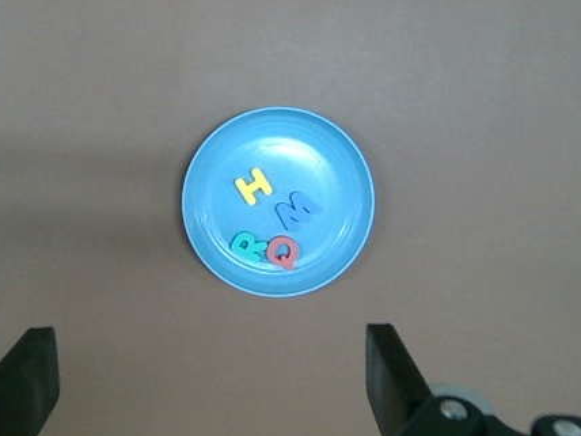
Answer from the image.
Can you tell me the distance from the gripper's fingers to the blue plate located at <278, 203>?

roughly 39.3 centimeters

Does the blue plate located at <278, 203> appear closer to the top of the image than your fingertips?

yes

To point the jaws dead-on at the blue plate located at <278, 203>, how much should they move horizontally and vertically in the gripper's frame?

4.8 centimeters right, 5.1 centimeters down

